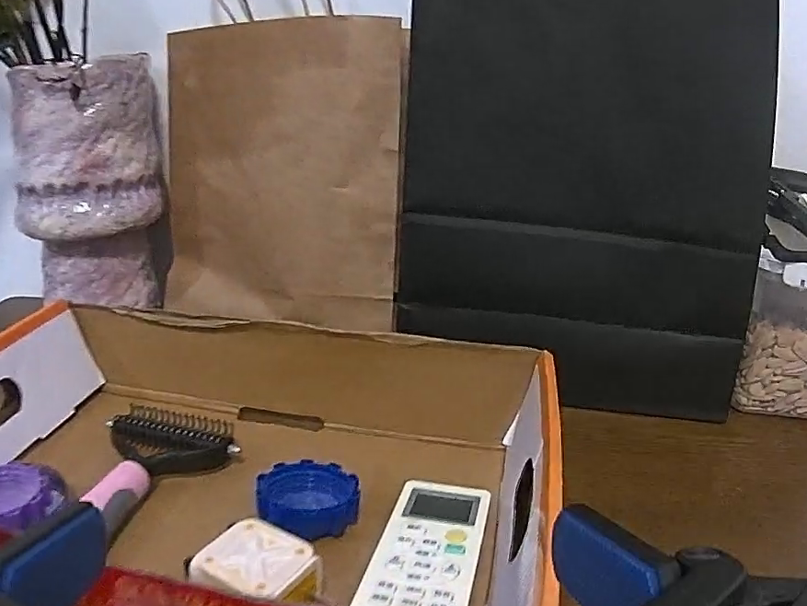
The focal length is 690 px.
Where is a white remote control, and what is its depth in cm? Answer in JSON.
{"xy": [423, 565], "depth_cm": 28.8}
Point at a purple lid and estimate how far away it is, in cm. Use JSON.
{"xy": [5, 495], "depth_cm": 32.7}
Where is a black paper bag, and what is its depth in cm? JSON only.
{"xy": [593, 87], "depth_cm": 39.4}
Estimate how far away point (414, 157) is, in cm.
44.2
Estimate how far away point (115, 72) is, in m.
0.49
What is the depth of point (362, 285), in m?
0.52
